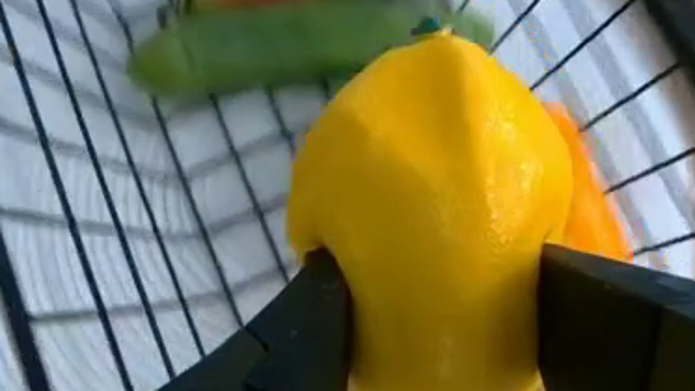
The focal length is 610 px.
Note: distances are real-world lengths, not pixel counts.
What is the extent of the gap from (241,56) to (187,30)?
0.03m

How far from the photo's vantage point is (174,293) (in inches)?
10.72

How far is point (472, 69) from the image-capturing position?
9.7 centimetres

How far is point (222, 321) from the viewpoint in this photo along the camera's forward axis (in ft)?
0.89

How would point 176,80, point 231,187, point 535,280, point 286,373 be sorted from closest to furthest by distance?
1. point 286,373
2. point 535,280
3. point 176,80
4. point 231,187

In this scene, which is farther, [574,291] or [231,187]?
[231,187]

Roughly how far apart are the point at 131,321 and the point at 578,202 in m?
0.19

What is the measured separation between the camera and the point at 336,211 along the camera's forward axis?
9.8 centimetres

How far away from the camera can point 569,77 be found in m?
0.30

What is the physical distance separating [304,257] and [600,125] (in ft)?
0.77

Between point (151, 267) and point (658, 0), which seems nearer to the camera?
point (151, 267)

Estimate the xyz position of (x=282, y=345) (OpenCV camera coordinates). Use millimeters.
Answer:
(-7, 17, 70)

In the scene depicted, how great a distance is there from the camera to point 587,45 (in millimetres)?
304

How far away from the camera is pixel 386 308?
0.298ft

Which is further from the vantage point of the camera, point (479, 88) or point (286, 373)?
point (479, 88)

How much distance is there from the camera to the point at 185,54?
253 mm

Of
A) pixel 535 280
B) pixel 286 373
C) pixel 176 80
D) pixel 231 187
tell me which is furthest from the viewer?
pixel 231 187

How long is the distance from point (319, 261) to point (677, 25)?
0.29 meters

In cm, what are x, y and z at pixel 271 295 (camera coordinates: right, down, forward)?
(-3.4, 4.4, 27.3)

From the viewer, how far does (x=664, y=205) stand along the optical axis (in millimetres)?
288

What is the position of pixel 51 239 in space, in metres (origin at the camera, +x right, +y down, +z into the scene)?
(-0.131, 0.019, 0.274)
